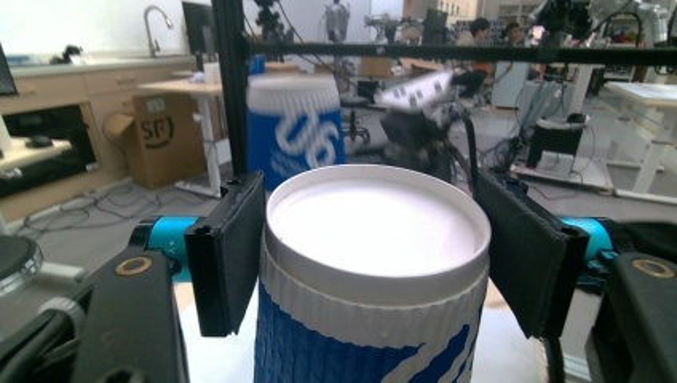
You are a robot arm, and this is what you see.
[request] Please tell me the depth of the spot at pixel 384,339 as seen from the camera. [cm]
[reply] 7.3
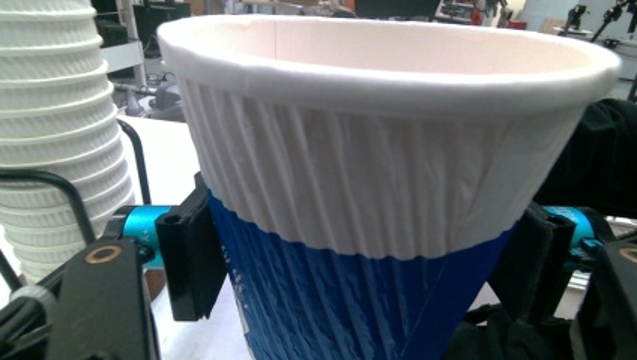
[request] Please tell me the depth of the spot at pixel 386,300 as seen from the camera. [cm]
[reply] 6.6
